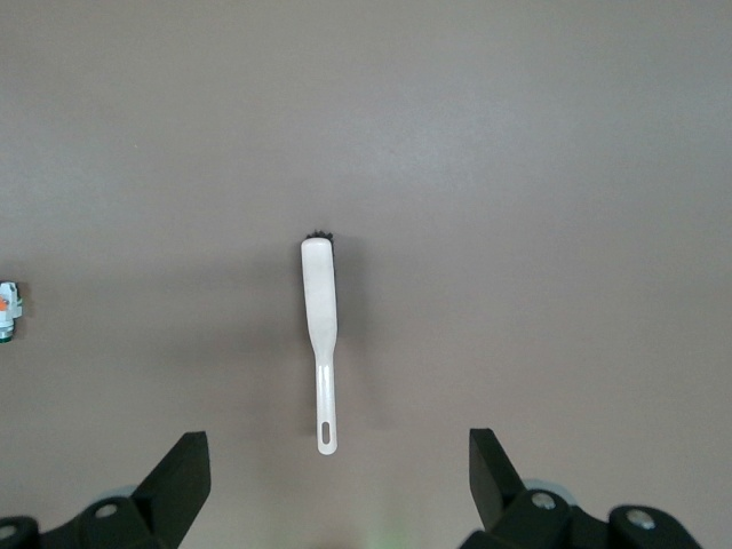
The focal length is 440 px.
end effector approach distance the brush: 0.401m.
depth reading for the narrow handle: 0.600m.
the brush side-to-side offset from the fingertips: Left by 0.049m.
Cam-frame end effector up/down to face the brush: Up.
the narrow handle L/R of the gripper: Left.
